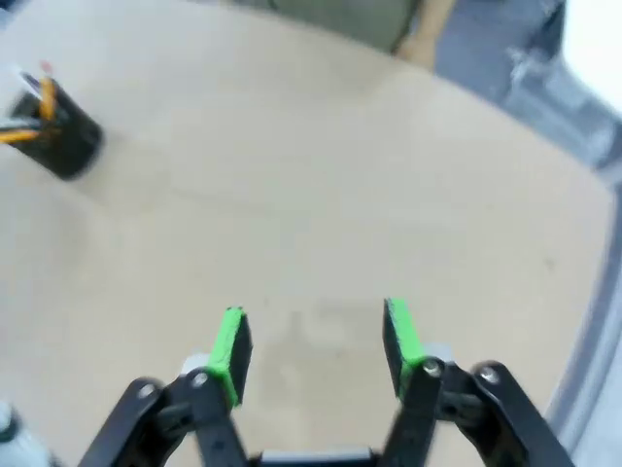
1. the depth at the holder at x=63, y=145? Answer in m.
Along the camera's viewing axis, the holder at x=63, y=145 is 0.290 m out.
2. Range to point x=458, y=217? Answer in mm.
Point x=458, y=217 sits 310 mm from the camera.
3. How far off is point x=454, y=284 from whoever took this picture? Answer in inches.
From the lens, point x=454, y=284 is about 11.7 in away.
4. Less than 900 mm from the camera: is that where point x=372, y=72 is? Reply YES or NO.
YES
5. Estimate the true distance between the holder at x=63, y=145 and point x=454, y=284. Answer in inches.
In the real scene, the holder at x=63, y=145 and point x=454, y=284 are separated by 15.9 in, point to point.
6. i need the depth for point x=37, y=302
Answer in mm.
Point x=37, y=302 sits 303 mm from the camera.
